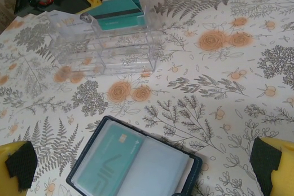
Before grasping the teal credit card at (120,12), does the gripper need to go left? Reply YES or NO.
YES
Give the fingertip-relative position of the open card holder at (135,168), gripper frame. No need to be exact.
left 0.01 m / down 0.15 m / forward 0.12 m
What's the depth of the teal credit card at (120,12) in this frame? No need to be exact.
0.36 m
